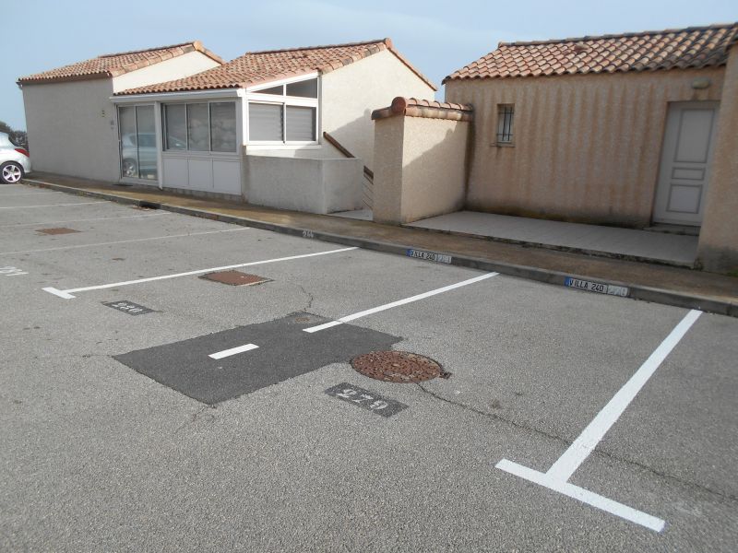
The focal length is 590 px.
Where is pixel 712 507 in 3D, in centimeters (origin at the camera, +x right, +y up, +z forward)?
(192, -129, 332)

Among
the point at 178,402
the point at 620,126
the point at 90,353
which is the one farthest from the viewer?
the point at 620,126

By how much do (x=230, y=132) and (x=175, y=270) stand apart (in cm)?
855

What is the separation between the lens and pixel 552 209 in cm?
1355

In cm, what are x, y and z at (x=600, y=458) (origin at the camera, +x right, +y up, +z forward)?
(148, -116, 379)

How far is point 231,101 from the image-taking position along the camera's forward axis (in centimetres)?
1588

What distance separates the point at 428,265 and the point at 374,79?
10.8 m

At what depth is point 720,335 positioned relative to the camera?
21.4 feet

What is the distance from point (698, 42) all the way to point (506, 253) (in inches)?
262

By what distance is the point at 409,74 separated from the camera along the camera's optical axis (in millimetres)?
19953

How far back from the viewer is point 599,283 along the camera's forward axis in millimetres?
8234

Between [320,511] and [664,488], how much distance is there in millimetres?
2009

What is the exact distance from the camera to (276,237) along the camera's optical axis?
11.7 m

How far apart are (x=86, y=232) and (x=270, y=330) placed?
7.26m

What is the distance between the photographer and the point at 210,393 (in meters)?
4.50

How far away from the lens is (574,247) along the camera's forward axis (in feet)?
34.6

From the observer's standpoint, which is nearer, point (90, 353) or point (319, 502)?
point (319, 502)

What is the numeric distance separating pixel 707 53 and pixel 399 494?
1179 cm

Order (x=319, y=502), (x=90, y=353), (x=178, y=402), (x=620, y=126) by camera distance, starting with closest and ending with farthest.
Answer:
(x=319, y=502), (x=178, y=402), (x=90, y=353), (x=620, y=126)

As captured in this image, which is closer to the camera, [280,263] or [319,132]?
[280,263]

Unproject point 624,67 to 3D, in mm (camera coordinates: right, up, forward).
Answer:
(5231, 4269, 12148)

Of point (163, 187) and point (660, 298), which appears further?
point (163, 187)

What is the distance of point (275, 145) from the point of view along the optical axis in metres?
16.5
